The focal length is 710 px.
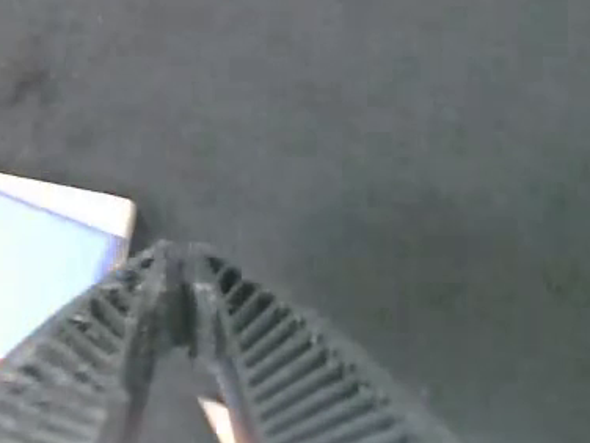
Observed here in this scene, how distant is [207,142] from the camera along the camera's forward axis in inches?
6.66

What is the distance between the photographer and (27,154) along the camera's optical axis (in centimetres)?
16.5

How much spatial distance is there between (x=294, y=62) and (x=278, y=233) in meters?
0.042

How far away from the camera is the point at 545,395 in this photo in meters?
0.173

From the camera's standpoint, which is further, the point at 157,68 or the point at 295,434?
the point at 157,68

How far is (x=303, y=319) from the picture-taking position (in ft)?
0.351

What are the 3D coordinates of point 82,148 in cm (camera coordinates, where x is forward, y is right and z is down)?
(16.7, -5.1, -1.7)

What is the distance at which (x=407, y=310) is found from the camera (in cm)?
17.1

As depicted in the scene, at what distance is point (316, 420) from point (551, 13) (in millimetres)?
130

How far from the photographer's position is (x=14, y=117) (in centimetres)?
16.6

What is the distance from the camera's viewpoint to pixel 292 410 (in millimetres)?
92

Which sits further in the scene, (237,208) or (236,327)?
(237,208)

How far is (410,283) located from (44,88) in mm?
99

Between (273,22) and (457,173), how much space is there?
57 millimetres

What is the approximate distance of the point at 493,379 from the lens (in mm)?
172

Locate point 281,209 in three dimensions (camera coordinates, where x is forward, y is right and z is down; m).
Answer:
(0.170, -0.003, -0.003)

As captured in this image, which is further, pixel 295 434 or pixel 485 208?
pixel 485 208

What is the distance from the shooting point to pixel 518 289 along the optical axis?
17.3 cm

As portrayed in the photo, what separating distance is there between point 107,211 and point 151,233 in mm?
12

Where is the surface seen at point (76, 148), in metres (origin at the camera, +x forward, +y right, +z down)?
(0.166, -0.052, -0.017)
